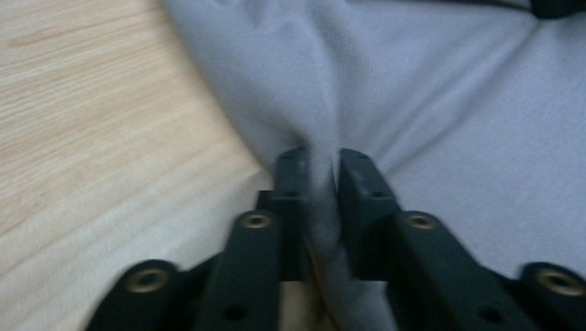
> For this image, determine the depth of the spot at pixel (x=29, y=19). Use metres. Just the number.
0.147
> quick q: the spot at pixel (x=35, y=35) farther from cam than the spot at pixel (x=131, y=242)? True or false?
true
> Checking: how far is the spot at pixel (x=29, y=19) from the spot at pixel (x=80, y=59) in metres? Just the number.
0.040
